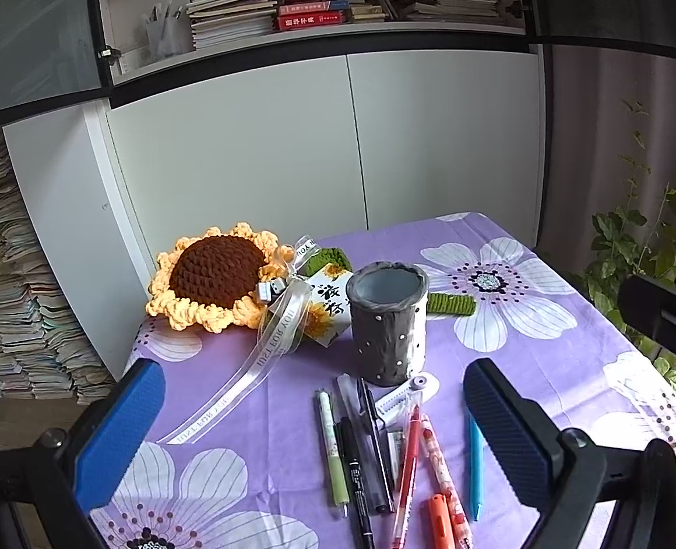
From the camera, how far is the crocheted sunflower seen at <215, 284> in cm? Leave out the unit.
41.2

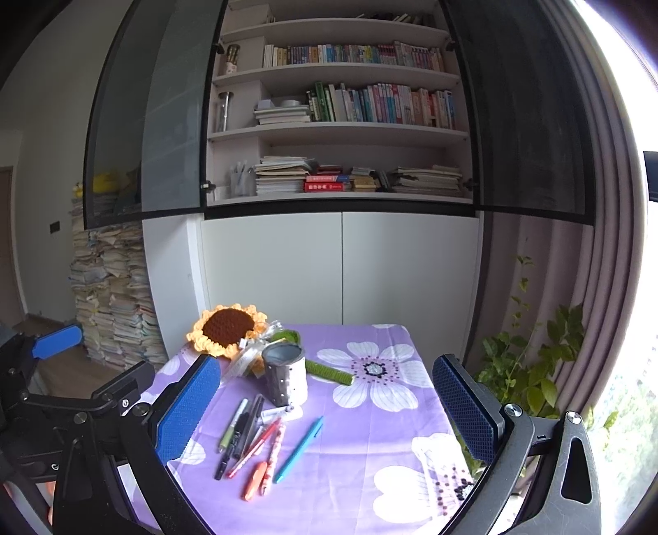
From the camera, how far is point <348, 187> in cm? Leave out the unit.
85.4

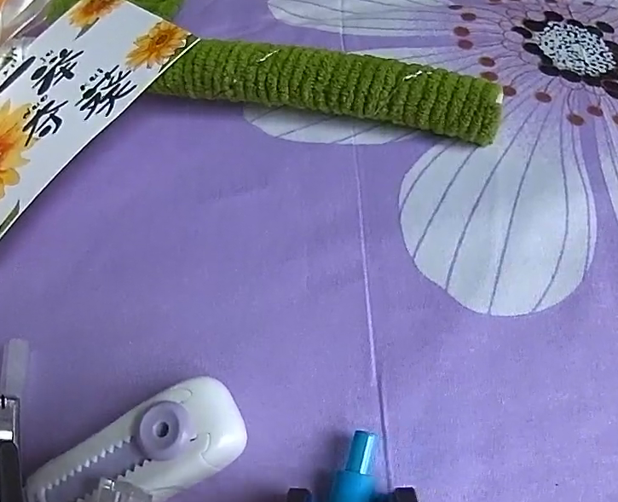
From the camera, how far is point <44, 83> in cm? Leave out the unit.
19.4

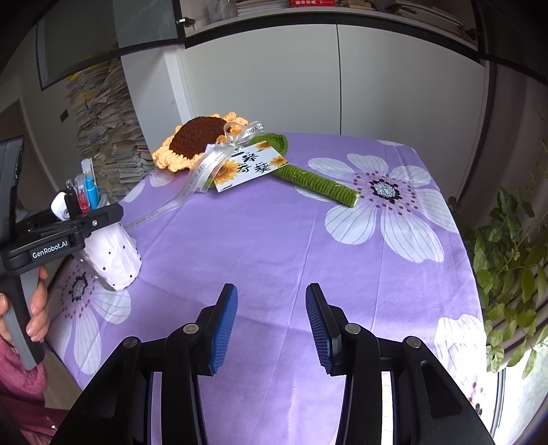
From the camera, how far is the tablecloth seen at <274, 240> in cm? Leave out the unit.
23.3

